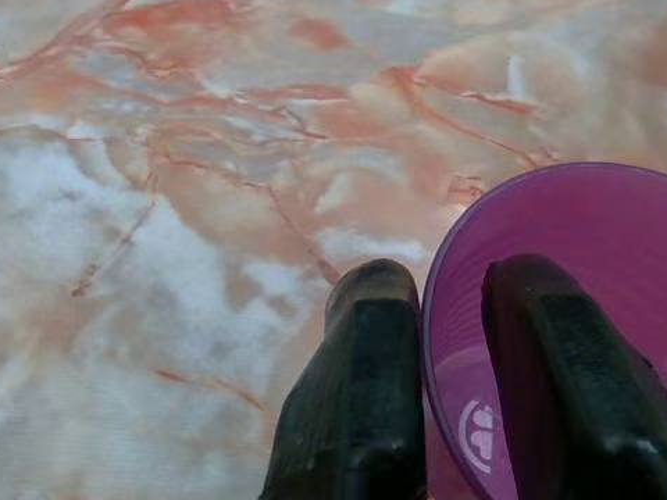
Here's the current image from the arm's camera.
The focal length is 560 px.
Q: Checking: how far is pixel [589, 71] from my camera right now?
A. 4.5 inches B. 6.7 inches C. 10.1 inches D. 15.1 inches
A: C
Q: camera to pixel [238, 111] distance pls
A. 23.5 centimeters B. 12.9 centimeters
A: A
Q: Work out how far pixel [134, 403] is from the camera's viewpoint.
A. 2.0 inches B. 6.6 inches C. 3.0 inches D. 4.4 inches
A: B
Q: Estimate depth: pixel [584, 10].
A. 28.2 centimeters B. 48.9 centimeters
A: A
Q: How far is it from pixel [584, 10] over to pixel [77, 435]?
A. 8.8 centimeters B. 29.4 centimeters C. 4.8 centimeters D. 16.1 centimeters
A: B
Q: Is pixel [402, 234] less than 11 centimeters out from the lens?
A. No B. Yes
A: A
